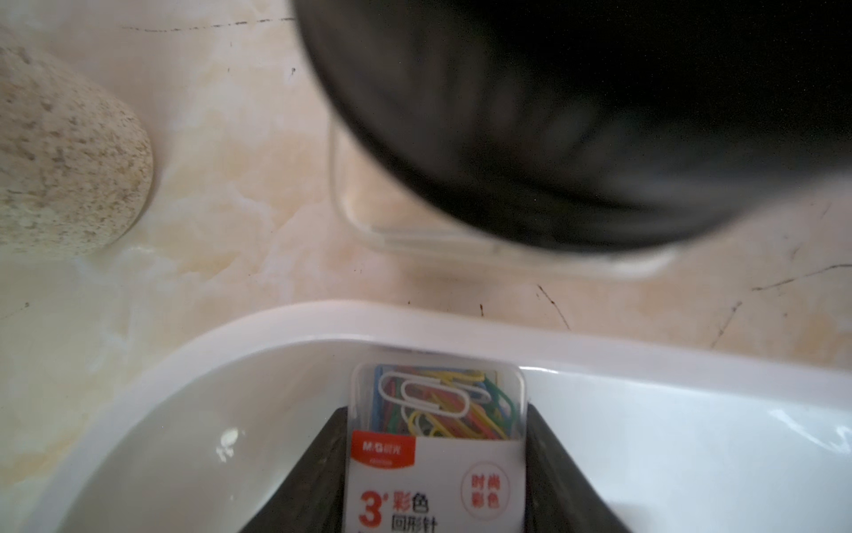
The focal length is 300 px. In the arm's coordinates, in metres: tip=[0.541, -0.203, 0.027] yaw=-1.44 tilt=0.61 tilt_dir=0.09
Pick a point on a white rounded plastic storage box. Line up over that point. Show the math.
White rounded plastic storage box: pixel (708, 443)
Spot straight below the gripper: (428, 425)
Offset right in the image ≈ 0.094 m
Offset up in the image ≈ -0.007 m
Image right, in the arm's axes = (cos(yaw), sin(yaw)) = (cos(-1.44), sin(-1.44)) = (0.130, -0.991)
Image up, in the arm's axes = (-sin(yaw), cos(yaw)) = (0.991, 0.130)
Move = offset right · image right + offset up · image up = 0.094 · (0.130, -0.991) + (-0.007) · (0.991, 0.130) = (0.005, -0.094) m
Target = tip + move = (0.541, -0.203) + (0.005, -0.094) = (0.546, -0.297) m
Distance to move = √(0.005² + (-0.094)²) = 0.094 m
Lined up to begin with (within 0.02 m)? 0.094 ≥ 0.02, so no
